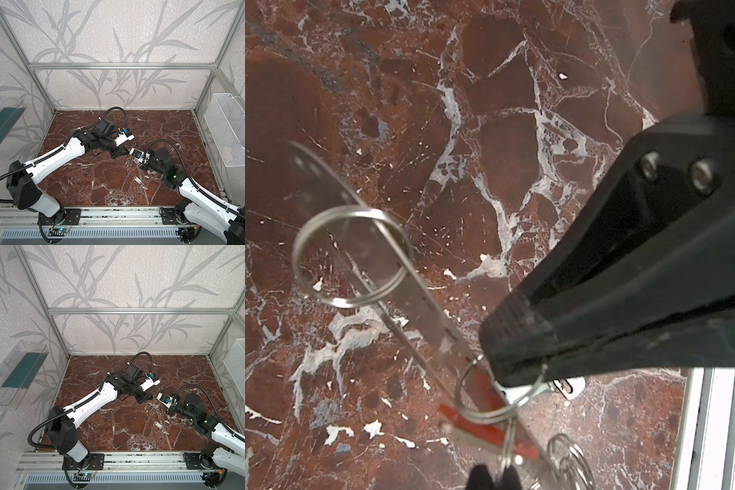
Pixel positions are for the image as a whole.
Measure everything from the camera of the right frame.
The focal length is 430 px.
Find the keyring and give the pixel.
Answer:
(415,300)

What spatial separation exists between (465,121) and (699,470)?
317 mm

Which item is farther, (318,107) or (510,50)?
(510,50)

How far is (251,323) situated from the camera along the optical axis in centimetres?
27.1

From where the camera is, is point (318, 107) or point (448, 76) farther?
point (448, 76)

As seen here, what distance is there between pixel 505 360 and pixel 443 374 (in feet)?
0.669

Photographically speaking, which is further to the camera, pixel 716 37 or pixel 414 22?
pixel 414 22

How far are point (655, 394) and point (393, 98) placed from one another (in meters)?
0.302

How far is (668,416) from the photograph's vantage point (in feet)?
1.086

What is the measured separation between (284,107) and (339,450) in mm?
228

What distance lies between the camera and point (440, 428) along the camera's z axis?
284 mm

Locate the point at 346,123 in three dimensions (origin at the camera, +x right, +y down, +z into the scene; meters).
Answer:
(-0.109, -0.086, 0.326)

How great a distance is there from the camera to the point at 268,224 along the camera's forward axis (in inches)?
11.45

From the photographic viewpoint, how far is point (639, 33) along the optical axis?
1.446 feet

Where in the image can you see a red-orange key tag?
(481, 415)

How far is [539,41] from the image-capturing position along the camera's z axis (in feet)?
1.316

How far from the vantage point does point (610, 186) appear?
119 mm

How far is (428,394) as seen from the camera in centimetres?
28.8

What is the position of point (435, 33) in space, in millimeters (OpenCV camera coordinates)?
(-47, -171, 370)
